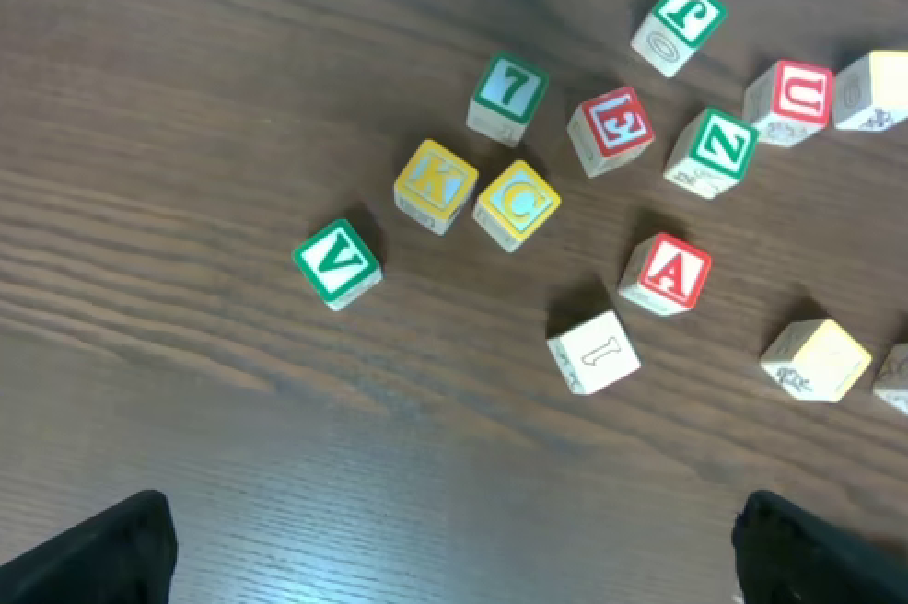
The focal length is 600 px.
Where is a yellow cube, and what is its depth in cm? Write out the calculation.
Pixel: (516, 205)
Edges: (492, 183), (536, 227)
Apparent size = sqrt((536 - 492)^2 + (227 - 183)^2) = 62 px
Real size ≈ 3.0 cm
Depth = focal length * real size / apparent size = 600 * 3.0 / 62 = 29.0 cm
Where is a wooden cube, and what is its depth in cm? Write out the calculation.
Pixel: (816, 360)
Edges: (787, 391), (843, 330)
Apparent size = sqrt((843 - 787)^2 + (391 - 330)^2) = 83 px
Real size ≈ 4.0 cm
Depth = focal length * real size / apparent size = 600 * 4.0 / 83 = 28.9 cm
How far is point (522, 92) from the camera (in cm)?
28.8
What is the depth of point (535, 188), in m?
0.284
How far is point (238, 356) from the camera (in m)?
0.296
